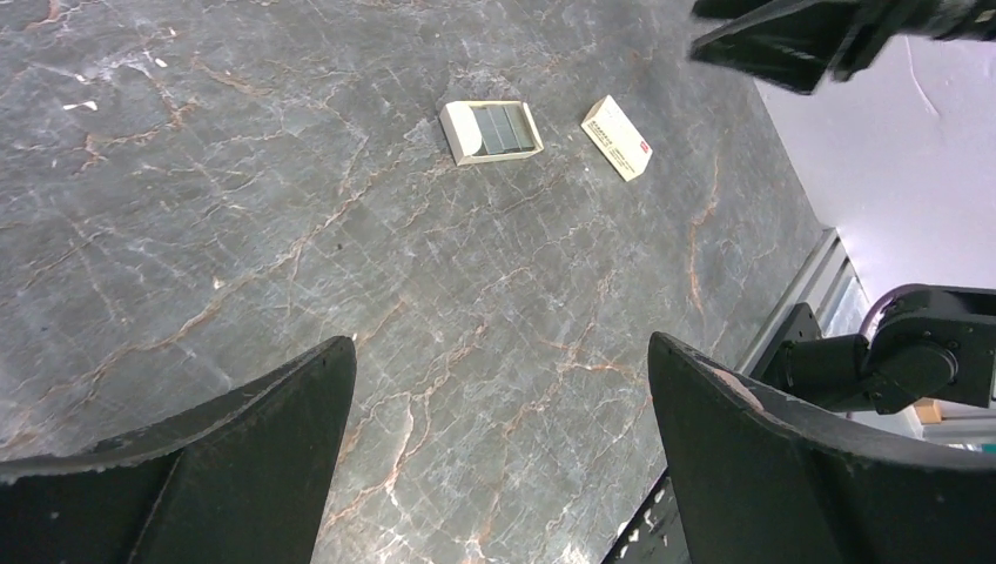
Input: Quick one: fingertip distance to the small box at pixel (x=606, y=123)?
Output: Approximately 252 mm
